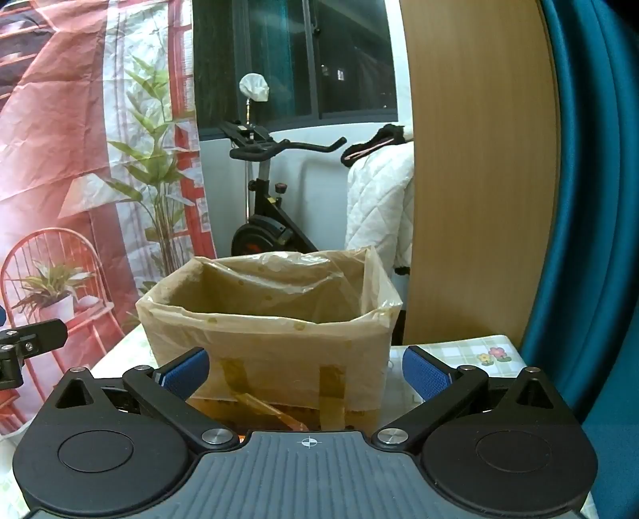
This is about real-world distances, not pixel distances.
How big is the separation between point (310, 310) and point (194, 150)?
0.938 meters

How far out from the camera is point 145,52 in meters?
0.747

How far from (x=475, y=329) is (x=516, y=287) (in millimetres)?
148

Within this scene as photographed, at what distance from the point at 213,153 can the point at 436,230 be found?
4.502 ft

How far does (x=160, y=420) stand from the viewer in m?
0.062

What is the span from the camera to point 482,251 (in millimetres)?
559

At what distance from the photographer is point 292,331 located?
10.94 inches

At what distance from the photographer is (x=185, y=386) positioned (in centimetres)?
9.8

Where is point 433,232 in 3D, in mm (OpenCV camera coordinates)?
(266, -97, 616)

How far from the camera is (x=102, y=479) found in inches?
1.36

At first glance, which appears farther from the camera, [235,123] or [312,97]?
[312,97]

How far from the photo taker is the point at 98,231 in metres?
0.834

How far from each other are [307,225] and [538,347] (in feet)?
4.320

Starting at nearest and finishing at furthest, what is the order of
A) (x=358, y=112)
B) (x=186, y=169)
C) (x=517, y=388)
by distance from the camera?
(x=517, y=388), (x=186, y=169), (x=358, y=112)

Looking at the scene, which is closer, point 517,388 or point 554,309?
point 517,388

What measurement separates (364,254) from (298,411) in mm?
253

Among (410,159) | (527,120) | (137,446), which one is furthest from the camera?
(410,159)

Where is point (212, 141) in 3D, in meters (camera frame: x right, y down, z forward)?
(-0.567, -0.766, 1.492)

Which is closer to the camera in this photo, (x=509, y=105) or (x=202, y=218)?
(x=509, y=105)

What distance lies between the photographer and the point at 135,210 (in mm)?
940

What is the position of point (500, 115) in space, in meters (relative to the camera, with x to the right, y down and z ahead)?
(0.358, -0.307, 0.423)

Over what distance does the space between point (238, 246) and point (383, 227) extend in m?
0.950

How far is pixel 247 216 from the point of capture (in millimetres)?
1695
